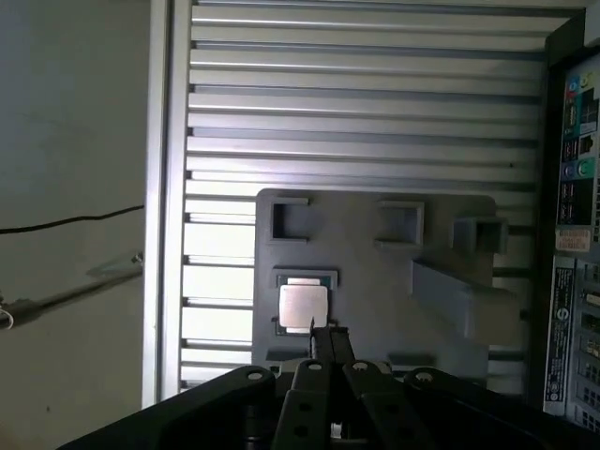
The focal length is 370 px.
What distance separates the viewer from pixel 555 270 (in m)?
0.320

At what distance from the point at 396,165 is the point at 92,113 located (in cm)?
116.4

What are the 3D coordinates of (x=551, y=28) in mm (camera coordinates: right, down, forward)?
(225, -181, 330)

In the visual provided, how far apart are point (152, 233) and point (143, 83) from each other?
1012 millimetres

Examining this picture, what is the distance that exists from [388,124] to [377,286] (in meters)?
0.148

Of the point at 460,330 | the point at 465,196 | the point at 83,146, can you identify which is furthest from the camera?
the point at 83,146

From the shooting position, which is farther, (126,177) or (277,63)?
(126,177)

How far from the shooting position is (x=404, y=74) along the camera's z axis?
335 mm

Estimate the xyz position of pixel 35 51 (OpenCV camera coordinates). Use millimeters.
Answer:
(-847, -569, 1168)

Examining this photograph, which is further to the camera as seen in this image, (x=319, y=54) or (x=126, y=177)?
(x=126, y=177)

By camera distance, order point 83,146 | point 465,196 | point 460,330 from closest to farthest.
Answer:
point 460,330 < point 465,196 < point 83,146

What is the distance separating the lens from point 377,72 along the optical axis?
1.102ft

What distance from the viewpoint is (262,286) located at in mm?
337

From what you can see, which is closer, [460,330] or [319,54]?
[460,330]

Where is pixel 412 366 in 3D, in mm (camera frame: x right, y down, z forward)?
(103, 126, 339)

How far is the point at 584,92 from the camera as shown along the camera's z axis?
29.2cm

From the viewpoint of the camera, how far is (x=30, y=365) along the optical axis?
1.206 meters

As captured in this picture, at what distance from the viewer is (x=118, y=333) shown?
1193mm

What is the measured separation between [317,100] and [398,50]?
87 millimetres

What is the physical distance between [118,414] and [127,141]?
35.33 inches

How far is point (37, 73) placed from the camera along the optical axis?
1170 mm

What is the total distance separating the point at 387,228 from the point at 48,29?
4.481 feet

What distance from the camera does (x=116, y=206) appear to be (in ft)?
3.869
